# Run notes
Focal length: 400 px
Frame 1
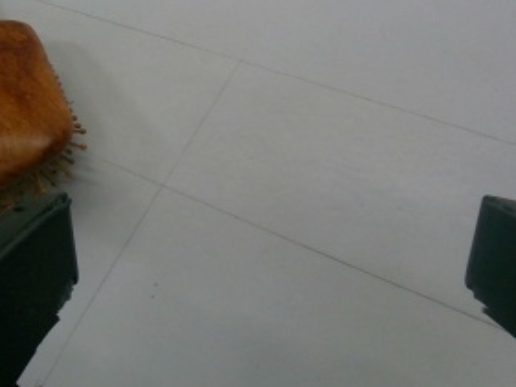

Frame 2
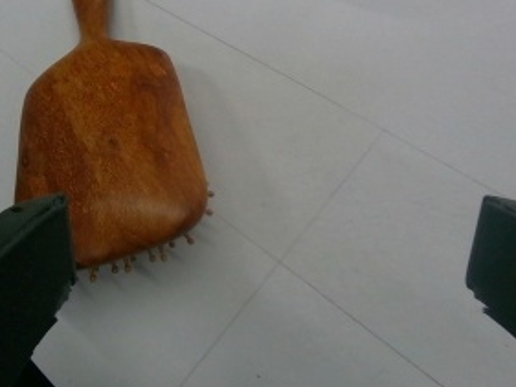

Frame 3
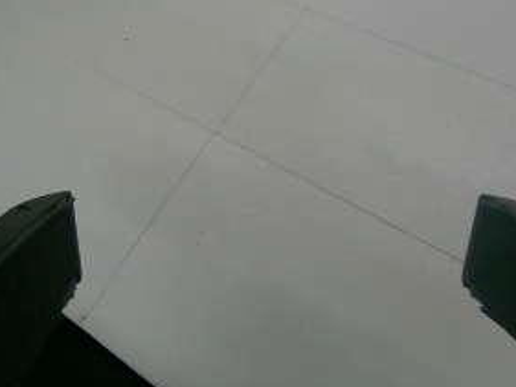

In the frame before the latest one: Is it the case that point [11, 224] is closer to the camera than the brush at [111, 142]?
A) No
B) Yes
B
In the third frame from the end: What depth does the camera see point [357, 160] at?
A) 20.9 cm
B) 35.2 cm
A
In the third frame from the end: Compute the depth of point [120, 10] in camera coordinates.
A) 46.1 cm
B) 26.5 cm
B
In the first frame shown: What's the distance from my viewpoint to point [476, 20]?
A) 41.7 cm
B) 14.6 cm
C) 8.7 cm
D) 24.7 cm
D
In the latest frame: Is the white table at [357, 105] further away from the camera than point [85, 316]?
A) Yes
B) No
A
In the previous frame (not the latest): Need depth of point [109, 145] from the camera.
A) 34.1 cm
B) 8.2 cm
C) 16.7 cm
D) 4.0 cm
C
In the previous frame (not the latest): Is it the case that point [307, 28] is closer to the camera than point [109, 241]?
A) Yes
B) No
B
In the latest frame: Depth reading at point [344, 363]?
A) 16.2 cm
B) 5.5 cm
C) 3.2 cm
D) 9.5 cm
A
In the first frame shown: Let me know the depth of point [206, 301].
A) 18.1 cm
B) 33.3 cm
A
